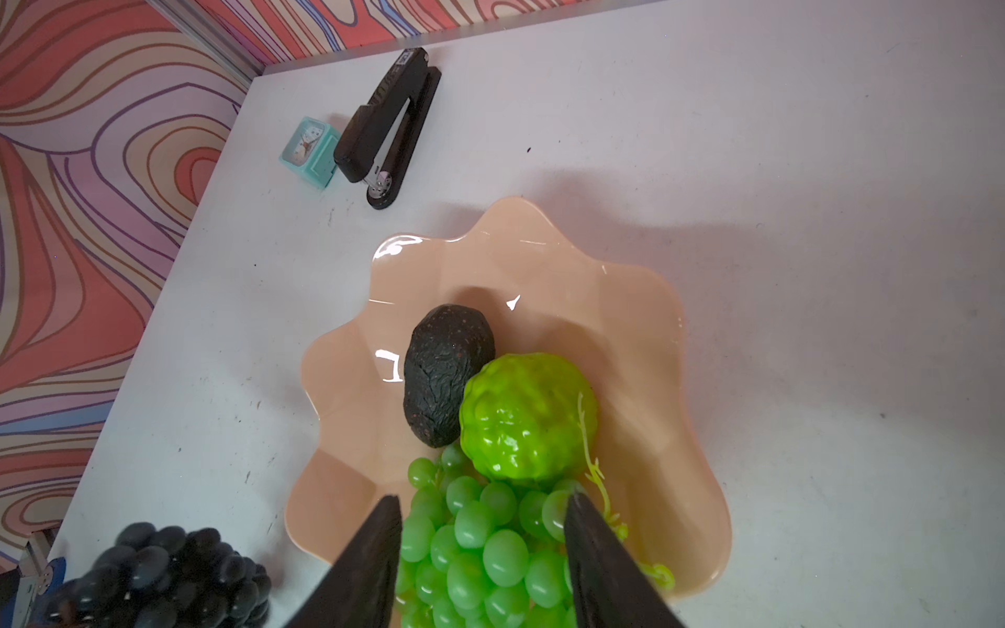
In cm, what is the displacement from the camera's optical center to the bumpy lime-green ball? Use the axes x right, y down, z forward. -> (1.8, 4.7, 16.4)
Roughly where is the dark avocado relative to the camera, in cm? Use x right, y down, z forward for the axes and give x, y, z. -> (-2.2, 3.2, 20.7)
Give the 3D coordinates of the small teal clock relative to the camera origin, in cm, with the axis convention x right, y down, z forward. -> (-19.7, -16.9, 39.5)
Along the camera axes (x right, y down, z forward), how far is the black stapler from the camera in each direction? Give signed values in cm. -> (-8.9, -16.8, 33.8)
